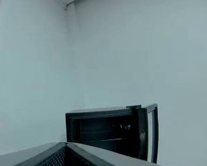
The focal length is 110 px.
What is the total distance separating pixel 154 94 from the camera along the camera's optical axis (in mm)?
1145

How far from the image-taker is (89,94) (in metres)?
1.323

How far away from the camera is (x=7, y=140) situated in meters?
0.412

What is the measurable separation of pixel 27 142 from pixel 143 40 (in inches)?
59.28

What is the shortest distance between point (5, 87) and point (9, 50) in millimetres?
285

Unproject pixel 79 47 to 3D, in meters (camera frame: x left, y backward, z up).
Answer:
(0.308, -1.401, 0.484)

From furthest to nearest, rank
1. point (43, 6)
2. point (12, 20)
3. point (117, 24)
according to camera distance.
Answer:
point (117, 24)
point (43, 6)
point (12, 20)

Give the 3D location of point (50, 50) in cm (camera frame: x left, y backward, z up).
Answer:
(53.3, -99.8, 35.6)

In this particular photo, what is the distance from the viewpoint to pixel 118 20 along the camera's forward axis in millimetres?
1331

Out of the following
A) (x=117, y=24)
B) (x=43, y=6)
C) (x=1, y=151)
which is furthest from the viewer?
(x=117, y=24)

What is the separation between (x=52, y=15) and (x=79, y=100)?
46.21 inches

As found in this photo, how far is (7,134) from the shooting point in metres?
0.423

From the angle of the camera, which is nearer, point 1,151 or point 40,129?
point 1,151

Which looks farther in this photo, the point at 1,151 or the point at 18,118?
the point at 18,118

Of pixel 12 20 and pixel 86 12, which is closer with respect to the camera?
pixel 12 20

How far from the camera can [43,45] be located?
0.907 meters

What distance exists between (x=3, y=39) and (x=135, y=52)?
1279mm

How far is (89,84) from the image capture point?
1338mm

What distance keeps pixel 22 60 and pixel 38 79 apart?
0.211 metres

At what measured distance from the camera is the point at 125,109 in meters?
0.560

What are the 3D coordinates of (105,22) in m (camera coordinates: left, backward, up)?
(-0.071, -1.376, 0.811)

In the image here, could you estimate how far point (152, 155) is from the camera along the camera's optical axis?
2.604 feet

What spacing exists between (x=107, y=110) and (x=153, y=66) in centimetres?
87.1
